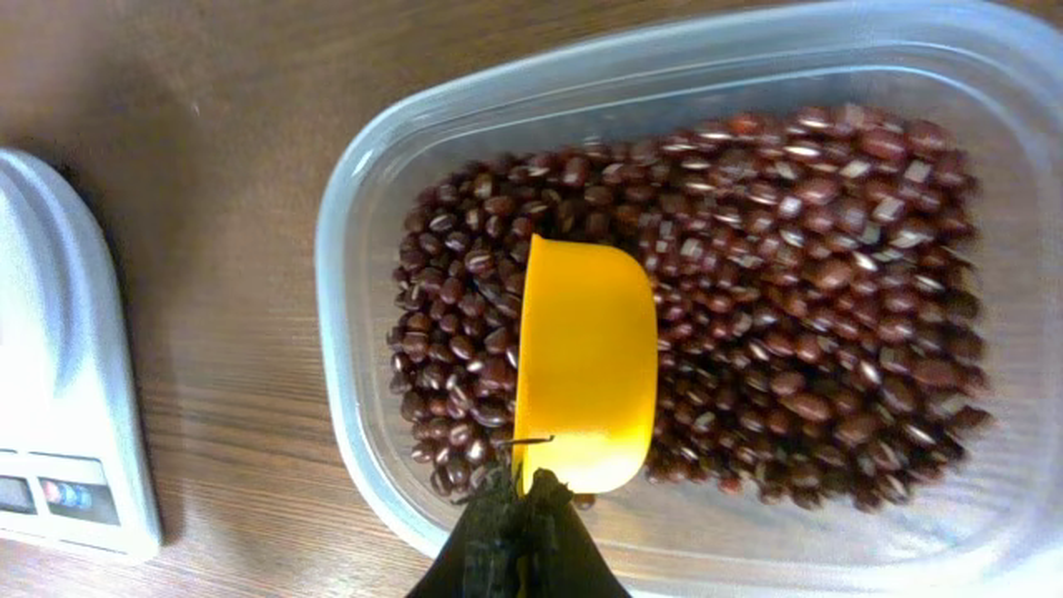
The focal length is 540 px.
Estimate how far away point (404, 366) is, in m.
0.15
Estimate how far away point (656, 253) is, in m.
0.14
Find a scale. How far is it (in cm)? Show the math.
Position in the image: (75, 479)
Edges: (80, 200), (80, 552)
Span in pixels = 552 − 200 = 352 px
Real span ≈ 19.3 cm
Distance = focal length × real span / span in pixels = 540 × 19.3 / 352 = 29.6 cm
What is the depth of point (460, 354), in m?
0.15
